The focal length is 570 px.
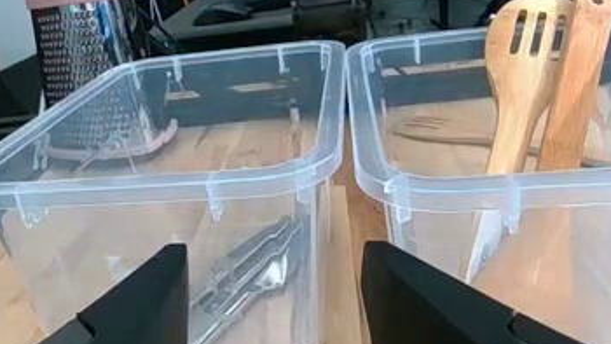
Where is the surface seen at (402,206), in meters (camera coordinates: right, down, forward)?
(0.033, 0.012, 0.206)

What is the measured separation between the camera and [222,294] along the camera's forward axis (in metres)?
0.240

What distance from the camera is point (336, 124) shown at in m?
0.249

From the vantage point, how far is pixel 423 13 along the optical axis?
1.269 metres

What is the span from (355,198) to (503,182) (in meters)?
0.315

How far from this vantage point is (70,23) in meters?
0.626

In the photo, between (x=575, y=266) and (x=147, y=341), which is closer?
(x=147, y=341)

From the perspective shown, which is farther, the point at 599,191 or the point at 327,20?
the point at 327,20

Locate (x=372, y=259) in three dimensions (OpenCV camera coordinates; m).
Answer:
(0.011, 0.015, 0.102)

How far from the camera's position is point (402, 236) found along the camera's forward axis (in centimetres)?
21.4

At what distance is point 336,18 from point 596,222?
1.752 ft

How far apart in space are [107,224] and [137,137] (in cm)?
23.1

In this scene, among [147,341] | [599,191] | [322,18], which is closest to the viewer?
[147,341]

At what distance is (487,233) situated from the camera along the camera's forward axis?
21.0 cm

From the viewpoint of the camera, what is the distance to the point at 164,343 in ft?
0.261

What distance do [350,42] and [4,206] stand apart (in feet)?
1.857

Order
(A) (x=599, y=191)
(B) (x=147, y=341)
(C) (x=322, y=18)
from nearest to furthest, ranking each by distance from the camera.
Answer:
1. (B) (x=147, y=341)
2. (A) (x=599, y=191)
3. (C) (x=322, y=18)

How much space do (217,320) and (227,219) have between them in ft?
0.202

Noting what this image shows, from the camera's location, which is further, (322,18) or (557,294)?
(322,18)

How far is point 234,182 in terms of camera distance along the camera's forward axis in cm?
20.3

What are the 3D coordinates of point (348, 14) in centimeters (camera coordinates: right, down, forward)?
(4.9, -19.1, 69.9)

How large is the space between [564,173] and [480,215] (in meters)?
0.030

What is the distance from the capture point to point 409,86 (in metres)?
0.440
